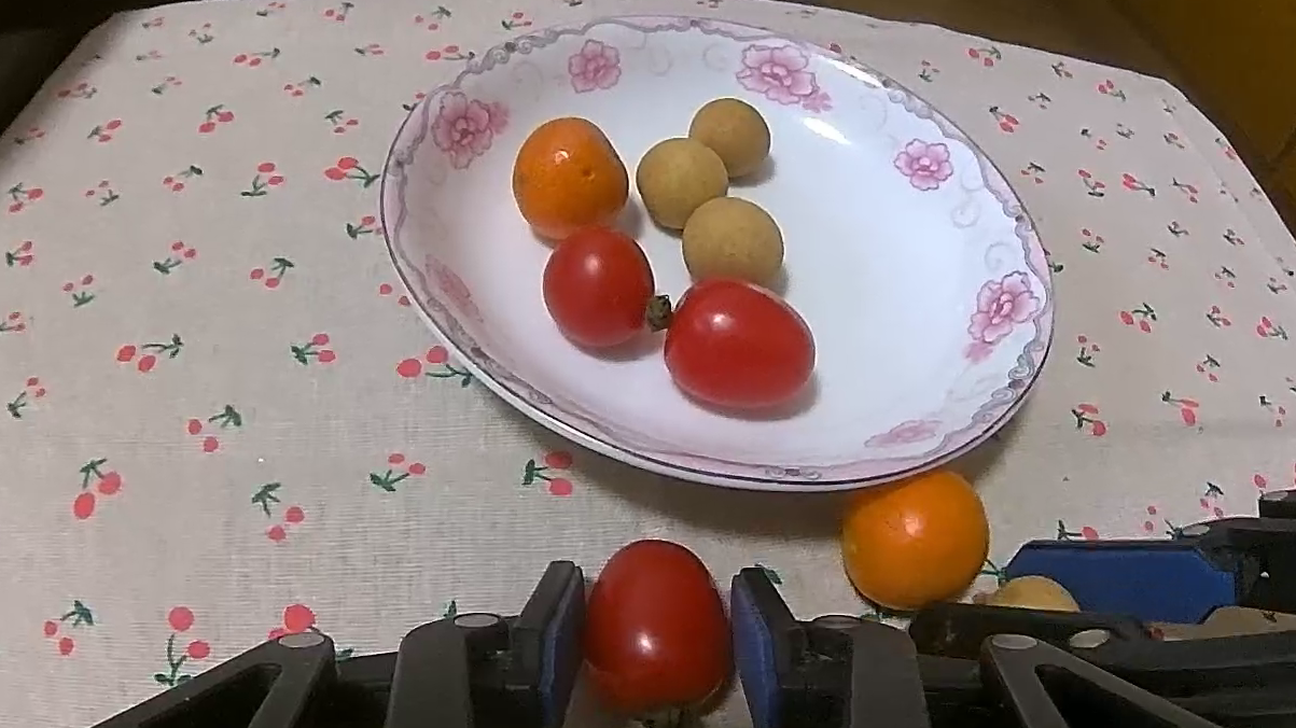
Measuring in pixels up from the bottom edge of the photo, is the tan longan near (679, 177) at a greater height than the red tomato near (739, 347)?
Yes

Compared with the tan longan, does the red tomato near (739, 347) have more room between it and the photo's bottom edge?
No

